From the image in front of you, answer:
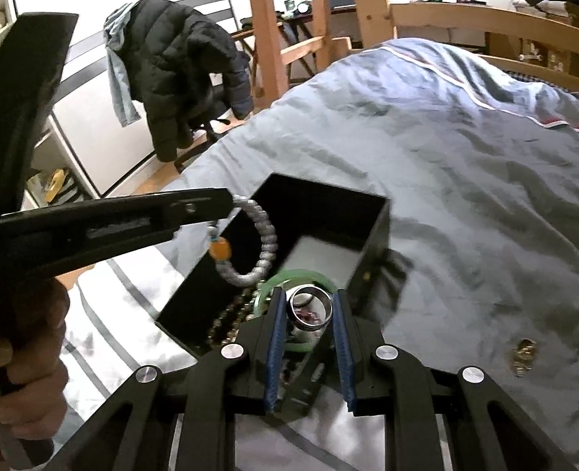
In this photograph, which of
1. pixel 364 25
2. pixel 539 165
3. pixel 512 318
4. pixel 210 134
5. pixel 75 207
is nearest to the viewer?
pixel 75 207

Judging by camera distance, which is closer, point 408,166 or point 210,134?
point 408,166

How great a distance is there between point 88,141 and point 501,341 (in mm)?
2111

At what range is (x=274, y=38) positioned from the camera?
513 mm

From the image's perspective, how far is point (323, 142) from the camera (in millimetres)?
340

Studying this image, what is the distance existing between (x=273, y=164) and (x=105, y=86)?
1868 millimetres

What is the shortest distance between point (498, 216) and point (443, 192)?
2.60 inches

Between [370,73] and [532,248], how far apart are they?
34.9 centimetres

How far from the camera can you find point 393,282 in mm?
233

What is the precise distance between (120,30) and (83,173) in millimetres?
1015

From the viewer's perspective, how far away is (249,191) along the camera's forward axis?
32.5 centimetres

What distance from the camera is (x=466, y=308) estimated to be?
7.61 inches

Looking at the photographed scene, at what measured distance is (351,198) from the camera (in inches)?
9.19

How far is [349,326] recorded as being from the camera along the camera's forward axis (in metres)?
0.093

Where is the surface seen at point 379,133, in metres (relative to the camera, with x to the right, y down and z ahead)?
(0.116, -0.134, 0.342)

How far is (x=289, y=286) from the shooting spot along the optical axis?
0.829 feet

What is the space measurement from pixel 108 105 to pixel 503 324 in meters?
2.148

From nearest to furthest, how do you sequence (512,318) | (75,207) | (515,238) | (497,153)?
1. (75,207)
2. (512,318)
3. (515,238)
4. (497,153)

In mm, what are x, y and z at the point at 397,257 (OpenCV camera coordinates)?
(98, 20, 247)

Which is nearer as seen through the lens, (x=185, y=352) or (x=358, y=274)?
(x=358, y=274)

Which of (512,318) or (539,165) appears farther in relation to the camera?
(539,165)

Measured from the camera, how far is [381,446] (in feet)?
0.471

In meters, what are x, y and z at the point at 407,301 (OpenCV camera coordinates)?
(0.096, 0.055, 0.216)
